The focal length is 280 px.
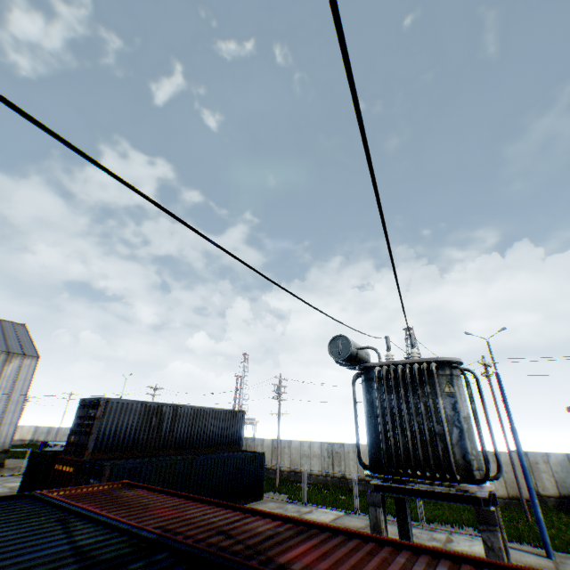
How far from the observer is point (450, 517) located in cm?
1708

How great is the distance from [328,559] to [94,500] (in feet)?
21.3

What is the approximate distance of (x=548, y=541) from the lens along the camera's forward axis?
41.3 ft

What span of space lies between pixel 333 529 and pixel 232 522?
86.1 inches

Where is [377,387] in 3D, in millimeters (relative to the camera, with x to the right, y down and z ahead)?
(2451, 2735, 7578)

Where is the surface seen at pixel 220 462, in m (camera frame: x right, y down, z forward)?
(-4.21, 11.57, 18.56)

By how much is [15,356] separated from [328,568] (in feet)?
137

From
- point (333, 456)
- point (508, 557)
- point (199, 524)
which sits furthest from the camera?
point (333, 456)

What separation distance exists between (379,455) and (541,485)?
24799 mm

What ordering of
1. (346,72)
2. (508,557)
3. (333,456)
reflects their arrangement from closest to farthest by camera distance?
1. (346,72)
2. (508,557)
3. (333,456)

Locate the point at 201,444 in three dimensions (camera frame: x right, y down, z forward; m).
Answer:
(-6.02, 11.56, 20.61)

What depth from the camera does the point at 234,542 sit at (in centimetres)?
510

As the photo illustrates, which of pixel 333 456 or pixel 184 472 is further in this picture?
pixel 333 456

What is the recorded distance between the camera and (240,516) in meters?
6.55

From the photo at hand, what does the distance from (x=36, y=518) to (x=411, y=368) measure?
9.23 m

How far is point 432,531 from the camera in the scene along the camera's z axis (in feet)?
50.1

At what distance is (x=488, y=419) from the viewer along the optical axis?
6918 mm

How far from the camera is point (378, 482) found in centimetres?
670

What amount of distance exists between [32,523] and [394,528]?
17.0 m

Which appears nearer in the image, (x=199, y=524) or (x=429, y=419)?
(x=199, y=524)

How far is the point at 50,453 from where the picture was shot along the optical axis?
54.9 ft

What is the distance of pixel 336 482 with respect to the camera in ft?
87.3

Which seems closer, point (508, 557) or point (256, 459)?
point (508, 557)
